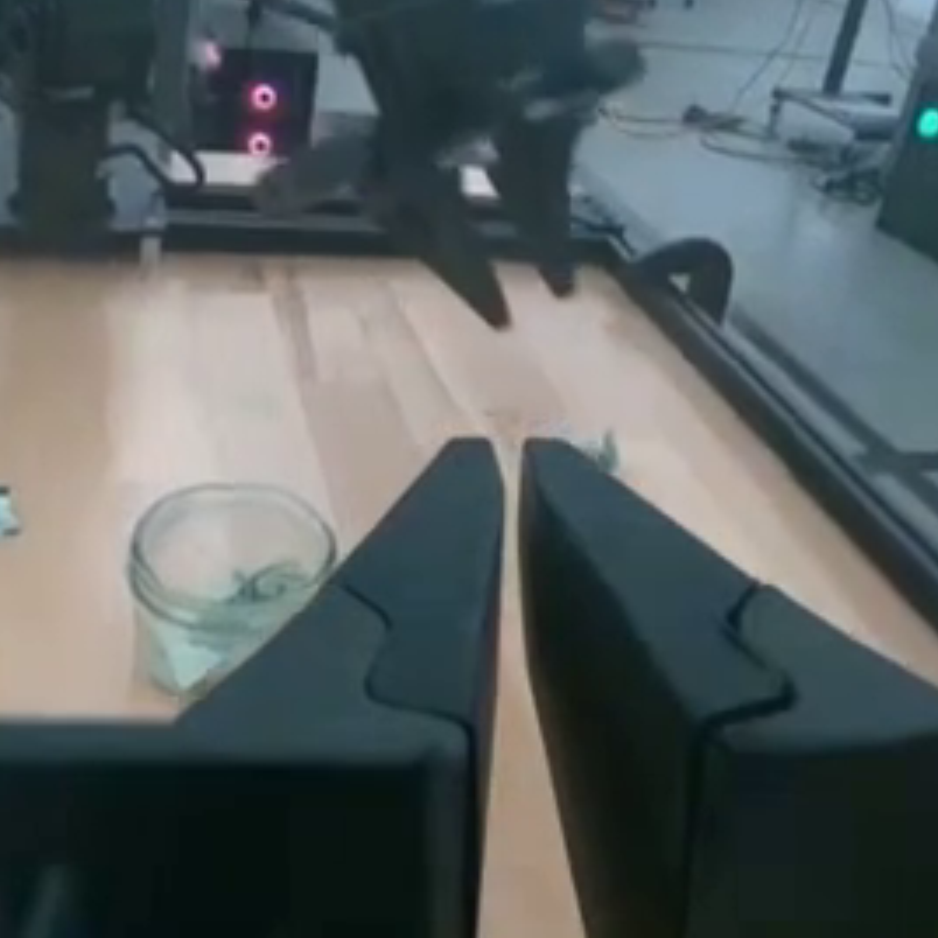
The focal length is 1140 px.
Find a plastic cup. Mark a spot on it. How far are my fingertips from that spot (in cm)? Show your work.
Where the fingertips would meet: at (509, 509), depth ~ 10.9 cm
Plastic cup: at (236, 547), depth ~ 40.6 cm
Forward = object depth - fingertip depth = 40.6 - 10.9 = 29.7 cm
Right of the fingertips ~ -6.9 cm
Down from the fingertips ~ 6.4 cm
Straight-line distance = sqrt(forward**2 + right**2 + down**2) = sqrt(29.7**2 + (-6.9)**2 + 6.4**2) = 31.2 cm
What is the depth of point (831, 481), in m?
0.555
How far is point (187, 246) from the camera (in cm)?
72.3
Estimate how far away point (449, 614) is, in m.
0.070
